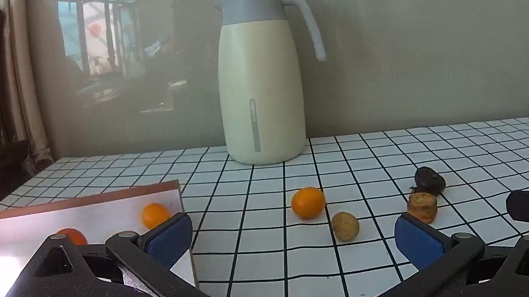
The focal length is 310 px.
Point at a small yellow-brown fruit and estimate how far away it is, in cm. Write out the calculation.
Pixel: (344, 224)
Edges: (332, 226), (359, 226)
Span in the image = 359 - 332 = 27 px
Physical span ≈ 2.6 cm
Depth = focal length × physical span / span in the image = 310 × 2.6 / 27 = 29.9 cm
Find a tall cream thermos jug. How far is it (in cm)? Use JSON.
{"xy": [258, 62], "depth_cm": 44.1}
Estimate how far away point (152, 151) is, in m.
0.62
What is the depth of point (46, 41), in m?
0.54
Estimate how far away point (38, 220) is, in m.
0.28
